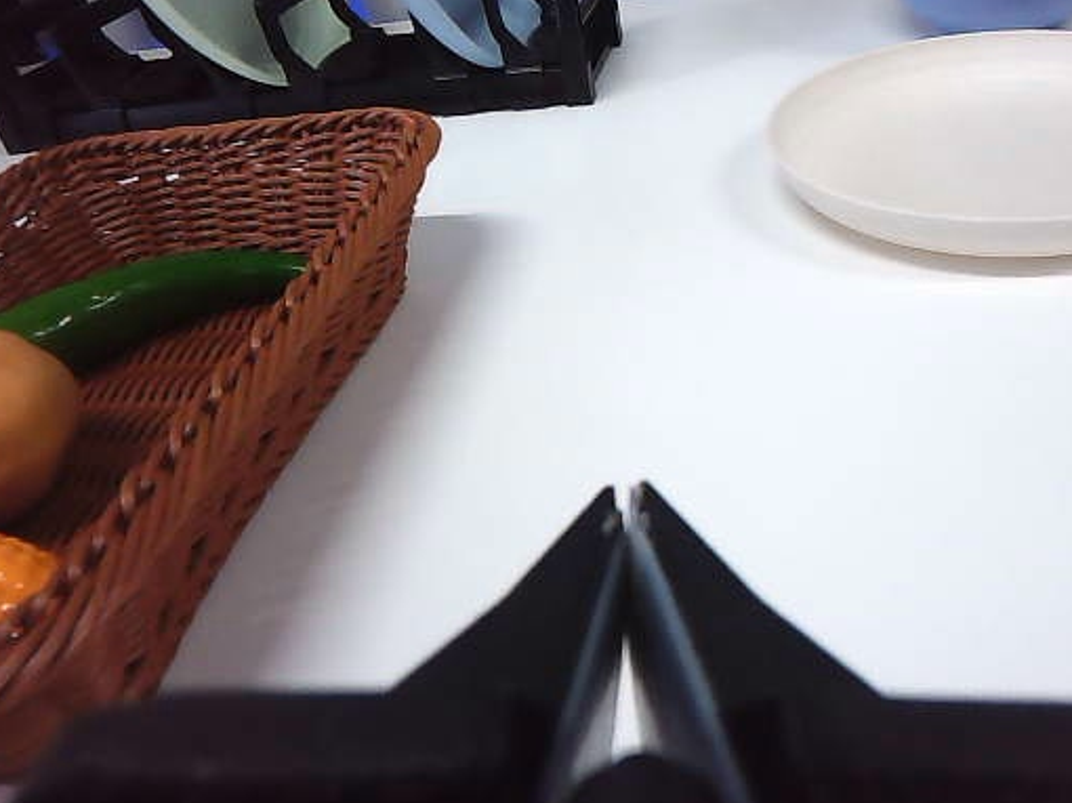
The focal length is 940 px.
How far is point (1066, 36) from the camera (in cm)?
47.7
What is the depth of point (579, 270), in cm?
41.5
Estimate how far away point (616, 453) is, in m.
0.307
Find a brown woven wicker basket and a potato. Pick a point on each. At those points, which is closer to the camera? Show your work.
Brown woven wicker basket: pixel (194, 423), depth ≈ 24.1 cm
Potato: pixel (11, 398), depth ≈ 27.1 cm
Comparison: 24.1 < 27.1
Closer: brown woven wicker basket
